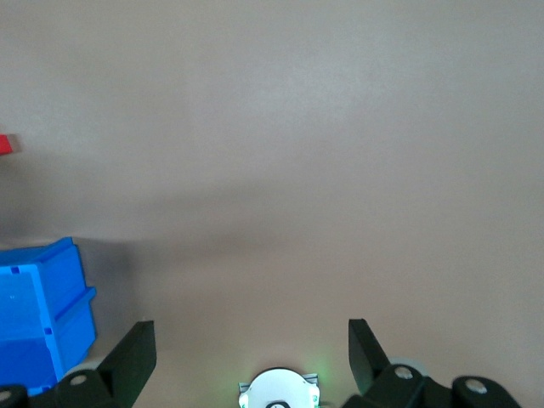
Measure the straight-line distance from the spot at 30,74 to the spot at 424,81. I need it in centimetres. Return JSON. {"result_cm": 74.8}
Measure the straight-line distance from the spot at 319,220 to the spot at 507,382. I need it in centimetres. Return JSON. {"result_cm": 61.3}
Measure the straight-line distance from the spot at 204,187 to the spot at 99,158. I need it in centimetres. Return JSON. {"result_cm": 21.6}
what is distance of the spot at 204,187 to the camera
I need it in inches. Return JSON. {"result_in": 26.2}
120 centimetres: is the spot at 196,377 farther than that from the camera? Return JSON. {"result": false}
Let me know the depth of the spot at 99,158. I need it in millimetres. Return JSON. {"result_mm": 651}
